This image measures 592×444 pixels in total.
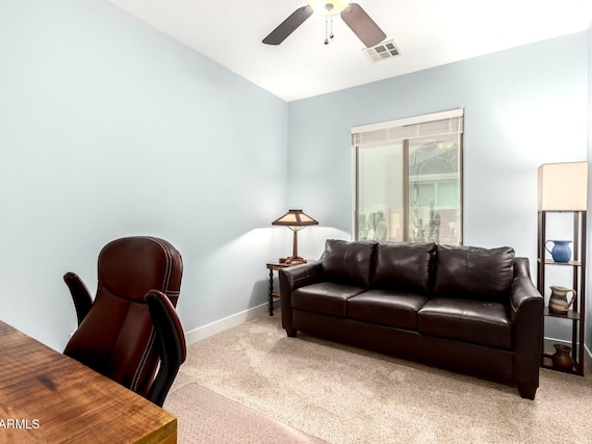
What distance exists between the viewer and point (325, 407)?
80.4 inches

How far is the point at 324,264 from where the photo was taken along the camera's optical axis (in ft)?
11.6

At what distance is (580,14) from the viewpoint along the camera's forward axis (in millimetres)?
2521

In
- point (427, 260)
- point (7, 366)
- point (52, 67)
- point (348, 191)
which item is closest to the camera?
point (7, 366)

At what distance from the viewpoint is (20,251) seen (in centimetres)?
203

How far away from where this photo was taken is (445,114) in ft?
11.0

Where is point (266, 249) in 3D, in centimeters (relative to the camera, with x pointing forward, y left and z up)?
(410, 36, -34)

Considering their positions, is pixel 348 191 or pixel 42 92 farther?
pixel 348 191

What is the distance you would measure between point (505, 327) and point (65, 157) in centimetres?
320

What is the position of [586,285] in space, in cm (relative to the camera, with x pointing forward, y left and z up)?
(268, -242, -53)

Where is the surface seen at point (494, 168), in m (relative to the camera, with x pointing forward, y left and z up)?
(3.13, -1.93, 0.51)

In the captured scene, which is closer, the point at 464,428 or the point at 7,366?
the point at 7,366

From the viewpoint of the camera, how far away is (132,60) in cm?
262

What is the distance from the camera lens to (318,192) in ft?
13.8

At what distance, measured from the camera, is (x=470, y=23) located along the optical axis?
104 inches

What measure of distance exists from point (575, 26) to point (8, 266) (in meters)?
4.57

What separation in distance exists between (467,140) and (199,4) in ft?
8.96

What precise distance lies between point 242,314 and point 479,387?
236cm

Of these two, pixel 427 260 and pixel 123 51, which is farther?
pixel 427 260

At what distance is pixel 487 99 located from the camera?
316cm

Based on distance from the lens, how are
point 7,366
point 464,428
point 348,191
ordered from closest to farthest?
point 7,366 → point 464,428 → point 348,191

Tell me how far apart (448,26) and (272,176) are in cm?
239

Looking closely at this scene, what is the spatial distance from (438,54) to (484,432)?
10.3 ft
